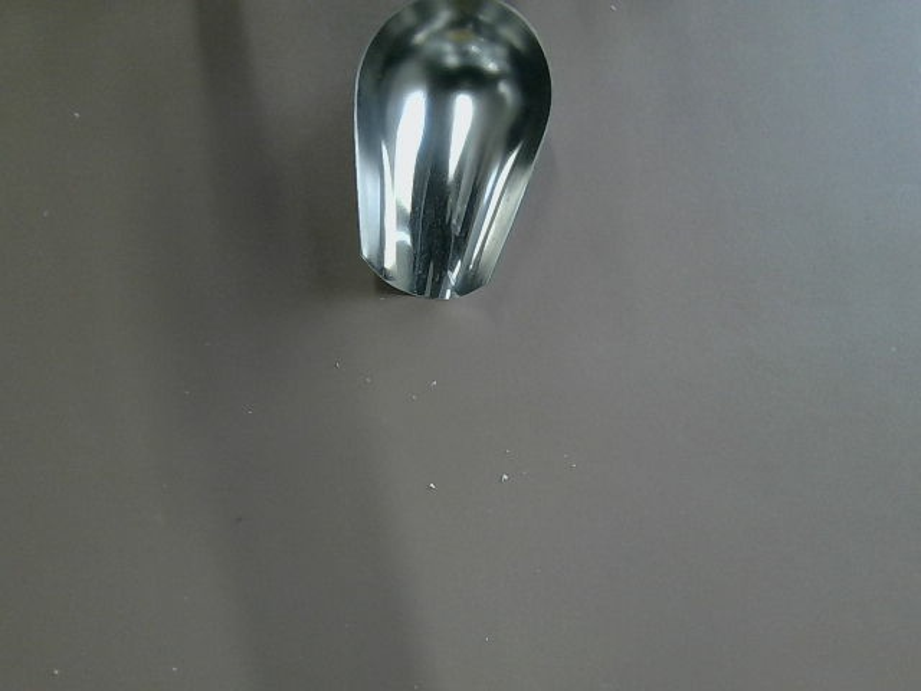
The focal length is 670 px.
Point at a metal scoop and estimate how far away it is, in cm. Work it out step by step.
Position in the image: (452, 89)
Endpoints: (357, 149), (537, 149)
Apparent span = 537 - 357 = 180 px
Actual span: about 9.0 cm
Depth = focal length * actual span / apparent span = 670 * 9.0 / 180 = 33.5 cm
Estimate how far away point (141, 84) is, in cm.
36.6
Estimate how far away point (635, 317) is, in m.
0.36
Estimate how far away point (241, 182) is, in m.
0.36
